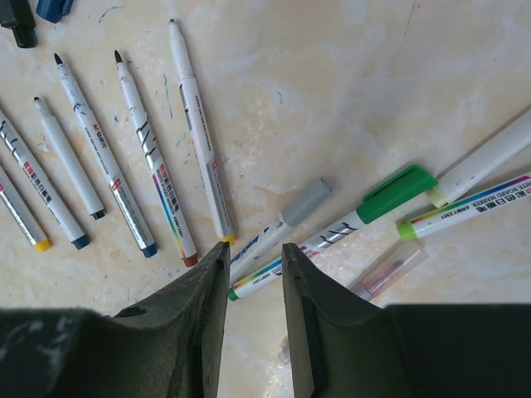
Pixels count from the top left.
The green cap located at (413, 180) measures 0.6 in across.
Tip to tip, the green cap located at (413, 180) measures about 1.6 in.
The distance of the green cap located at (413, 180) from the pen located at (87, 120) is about 7.5 in.
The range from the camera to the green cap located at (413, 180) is 6.4 in.
